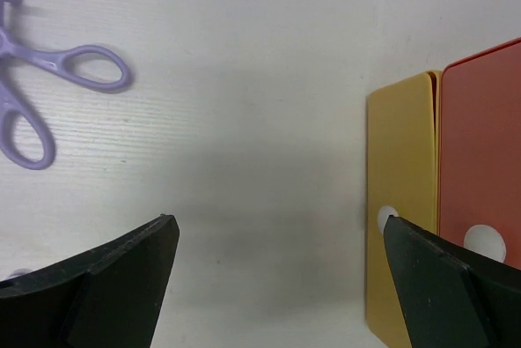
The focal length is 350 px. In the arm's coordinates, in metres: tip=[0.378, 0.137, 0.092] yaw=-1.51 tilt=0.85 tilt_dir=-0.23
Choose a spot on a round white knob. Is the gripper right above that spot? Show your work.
Round white knob: at (481, 240)
Going straight down, the gripper lands at: (239, 199)
Error right in the image ≈ 0.093 m
Error up in the image ≈ -0.012 m
Image right, in the arm's axes = (cos(yaw), sin(yaw)) = (cos(-1.51), sin(-1.51)) = (0.061, -0.998)
Image up, in the arm's axes = (-sin(yaw), cos(yaw)) = (0.998, 0.061)
Move = error right * image right + error up * image up = 0.093 * (0.061, -0.998) + (-0.012) * (0.998, 0.061) = (-0.006, -0.094) m
Goal = tip + move = (0.378, 0.137) + (-0.006, -0.094) = (0.372, 0.043) m
Distance to move = sqrt((-0.006)^2 + (-0.094)^2) = 0.094 m
Lined up (within 0.02 m)? 0.094 >= 0.02, so no
